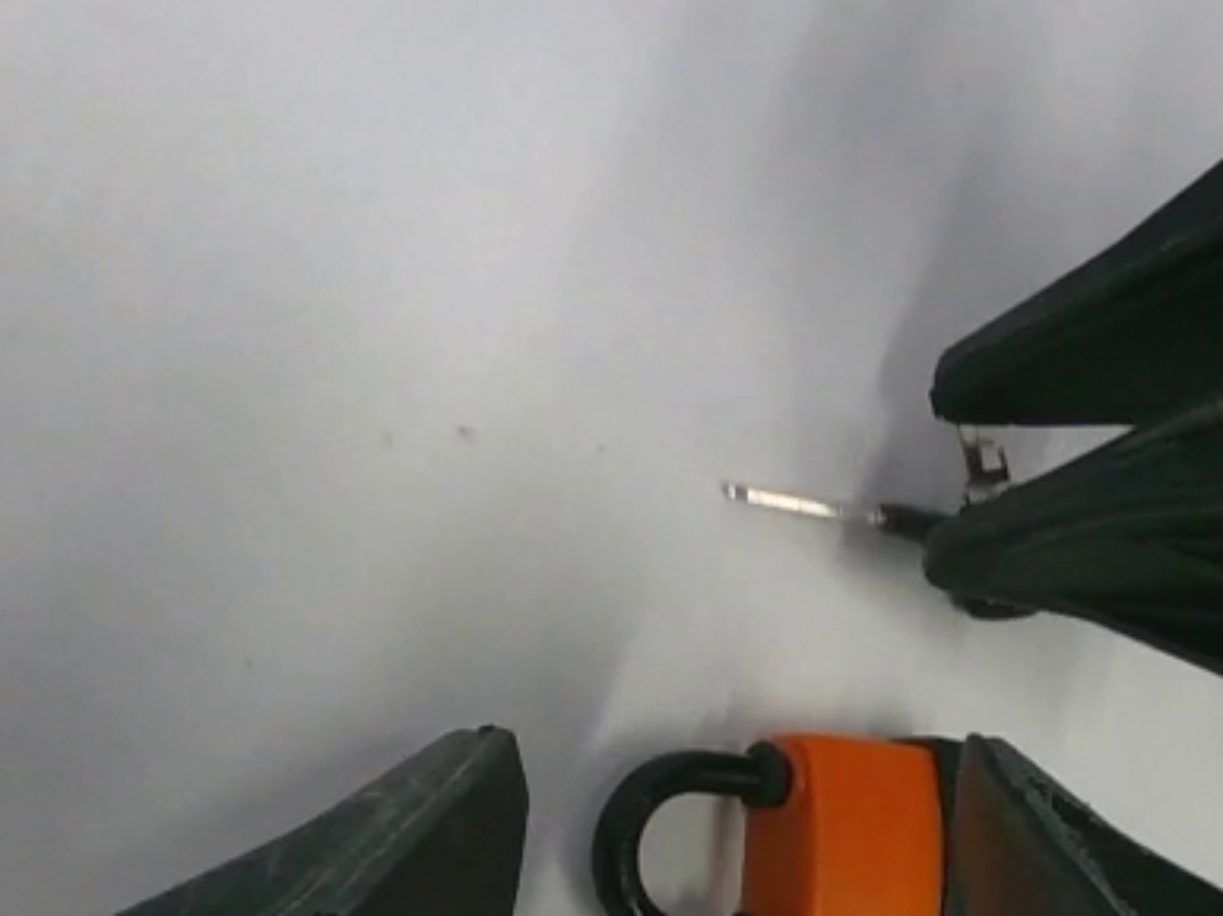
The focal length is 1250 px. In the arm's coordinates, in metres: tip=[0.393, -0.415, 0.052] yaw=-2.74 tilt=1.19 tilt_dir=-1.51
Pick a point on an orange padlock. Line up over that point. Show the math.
Orange padlock: at (841, 866)
Going straight down, the gripper lands at: (565, 765)
Gap right in the picture ≈ 0.038 m
Gap up in the picture ≈ -0.015 m
Picture right, in the arm's axes = (cos(yaw), sin(yaw)) = (cos(-2.74), sin(-2.74)) = (-0.920, -0.391)
Picture up, in the arm's axes = (-sin(yaw), cos(yaw)) = (0.391, -0.920)
Move = gap right × picture right + gap up × picture up = 0.038 × (-0.920, -0.391) + (-0.015) × (0.391, -0.920) = (-0.041, -0.001) m
New position = tip + move = (0.393, -0.415) + (-0.041, -0.001) = (0.352, -0.416) m
Distance to move = √((-0.041)² + (-0.001)²) = 0.041 m
Lined up before the move (within 0.02 m)? 0.041 ≥ 0.02, so no
